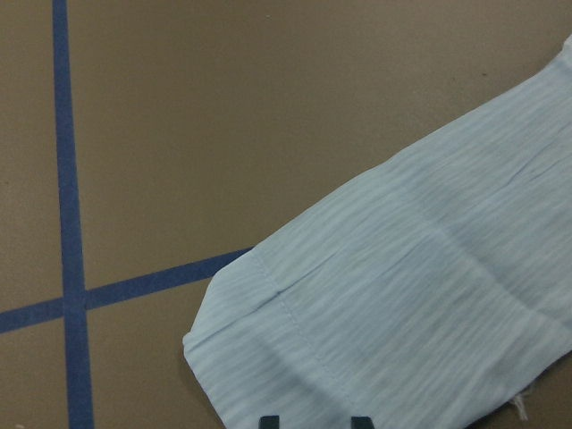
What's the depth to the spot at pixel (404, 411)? 16.8cm, roughly.
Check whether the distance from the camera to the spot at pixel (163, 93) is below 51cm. Yes.
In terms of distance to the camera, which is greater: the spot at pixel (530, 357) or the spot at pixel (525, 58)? Looks like the spot at pixel (525, 58).
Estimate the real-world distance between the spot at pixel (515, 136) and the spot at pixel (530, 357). That's roughly 12.5cm.
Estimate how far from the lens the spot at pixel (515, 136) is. I'd say 23.9cm.
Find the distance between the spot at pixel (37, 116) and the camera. Estimated at 24.7cm.
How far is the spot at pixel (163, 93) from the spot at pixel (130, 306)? Best guess: 13.4cm.
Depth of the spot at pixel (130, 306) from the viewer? The depth is 19.3cm.
